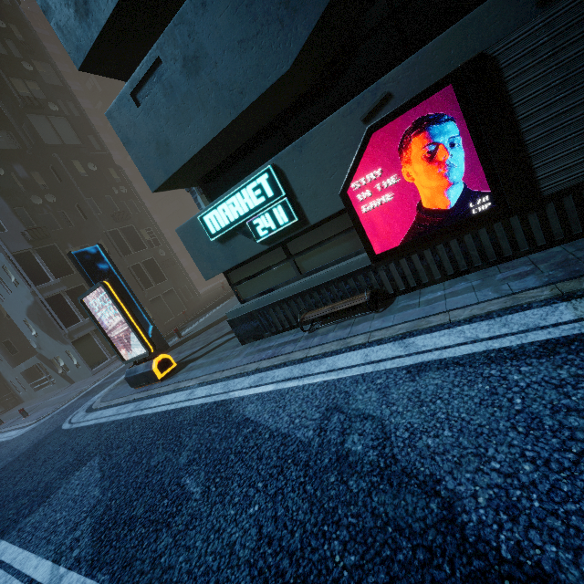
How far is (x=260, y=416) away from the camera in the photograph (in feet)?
14.3

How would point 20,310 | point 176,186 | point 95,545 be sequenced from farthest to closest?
point 20,310 → point 176,186 → point 95,545

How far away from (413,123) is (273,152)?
11.3 ft

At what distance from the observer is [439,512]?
2.05m

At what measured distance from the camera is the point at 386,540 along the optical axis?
81.0 inches

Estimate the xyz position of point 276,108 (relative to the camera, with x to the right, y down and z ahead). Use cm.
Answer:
(-32, -393, 624)

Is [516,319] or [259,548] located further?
[516,319]

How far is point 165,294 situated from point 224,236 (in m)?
19.8

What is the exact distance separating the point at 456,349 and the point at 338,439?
177 centimetres

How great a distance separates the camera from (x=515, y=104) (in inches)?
159

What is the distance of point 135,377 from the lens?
9.20 meters

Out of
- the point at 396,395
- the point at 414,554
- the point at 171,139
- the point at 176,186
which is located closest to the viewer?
the point at 414,554

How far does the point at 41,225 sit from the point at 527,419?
81.4 ft

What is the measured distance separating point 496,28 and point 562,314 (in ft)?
12.4

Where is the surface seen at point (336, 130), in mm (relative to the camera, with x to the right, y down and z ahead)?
(768, -2810, 5066)

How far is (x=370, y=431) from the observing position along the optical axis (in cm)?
304

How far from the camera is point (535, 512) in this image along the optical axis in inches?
70.7

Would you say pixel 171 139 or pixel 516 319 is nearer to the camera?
pixel 516 319

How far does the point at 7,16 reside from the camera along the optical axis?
22703mm

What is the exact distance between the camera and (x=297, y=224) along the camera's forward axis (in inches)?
238

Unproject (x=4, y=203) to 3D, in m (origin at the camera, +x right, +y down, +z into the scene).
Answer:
(-17.22, -5.27, 17.47)

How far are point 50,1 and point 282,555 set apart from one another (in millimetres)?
10450
